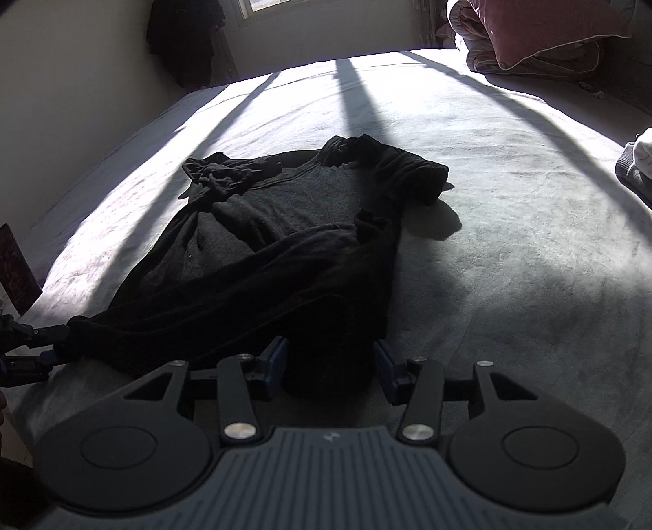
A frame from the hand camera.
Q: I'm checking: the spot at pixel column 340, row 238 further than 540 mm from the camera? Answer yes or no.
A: No
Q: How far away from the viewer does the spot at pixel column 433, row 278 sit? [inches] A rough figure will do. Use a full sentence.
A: The spot at pixel column 433, row 278 appears at a camera distance of 9 in.
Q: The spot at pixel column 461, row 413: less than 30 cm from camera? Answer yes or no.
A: Yes
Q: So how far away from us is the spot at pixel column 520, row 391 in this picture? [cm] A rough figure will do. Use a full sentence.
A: In camera coordinates, the spot at pixel column 520, row 391 has a depth of 7 cm.
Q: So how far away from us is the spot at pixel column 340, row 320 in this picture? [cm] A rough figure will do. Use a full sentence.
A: From where the picture was taken, the spot at pixel column 340, row 320 is about 17 cm away.
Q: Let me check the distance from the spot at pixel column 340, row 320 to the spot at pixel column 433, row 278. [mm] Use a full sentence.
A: The distance separating the spot at pixel column 340, row 320 and the spot at pixel column 433, row 278 is roughly 89 mm.
